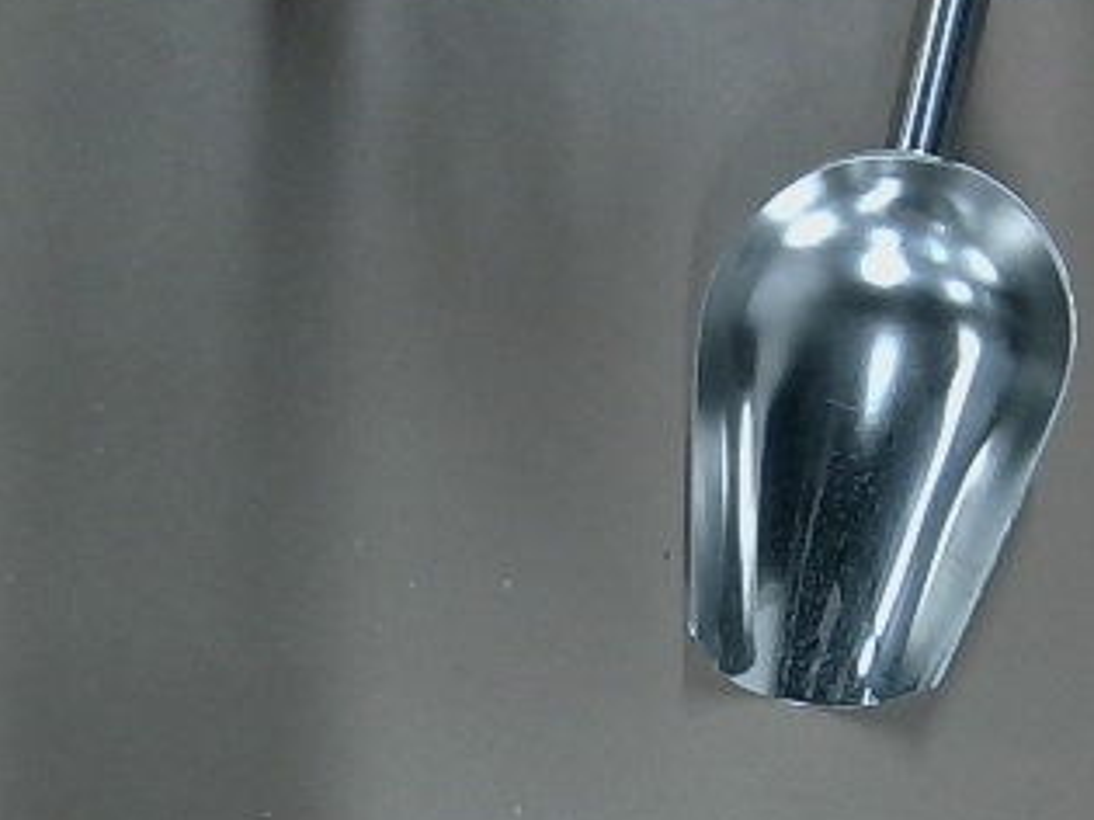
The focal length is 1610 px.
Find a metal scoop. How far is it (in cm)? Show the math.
Position in the image: (883, 345)
Edges: (776, 197), (1072, 309)
Size in pixels = sqrt((1072 - 776)^2 + (309 - 197)^2) = 316 px
Physical size ≈ 8.2 cm
Distance = focal length * physical size / size in pixels = 1610 * 8.2 / 316 = 41.8 cm
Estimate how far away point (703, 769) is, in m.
0.451
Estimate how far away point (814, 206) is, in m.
0.417
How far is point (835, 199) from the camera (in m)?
0.416
